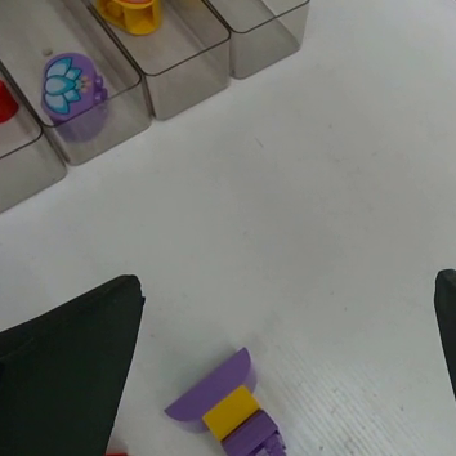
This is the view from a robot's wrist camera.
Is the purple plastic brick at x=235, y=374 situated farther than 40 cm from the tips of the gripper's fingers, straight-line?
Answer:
no
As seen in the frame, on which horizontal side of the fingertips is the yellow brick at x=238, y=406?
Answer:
left
